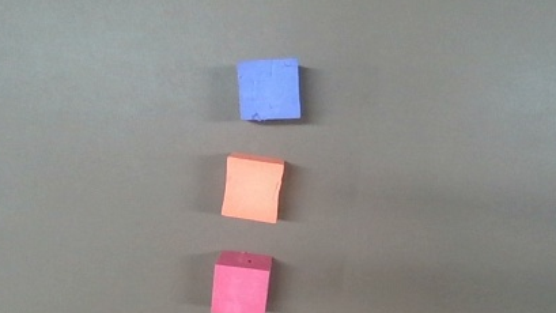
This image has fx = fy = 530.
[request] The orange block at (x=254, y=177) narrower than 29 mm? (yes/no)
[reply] no
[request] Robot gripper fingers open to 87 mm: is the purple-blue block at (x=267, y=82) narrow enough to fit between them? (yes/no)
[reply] yes
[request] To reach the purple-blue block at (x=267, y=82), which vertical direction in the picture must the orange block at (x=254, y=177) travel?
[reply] up
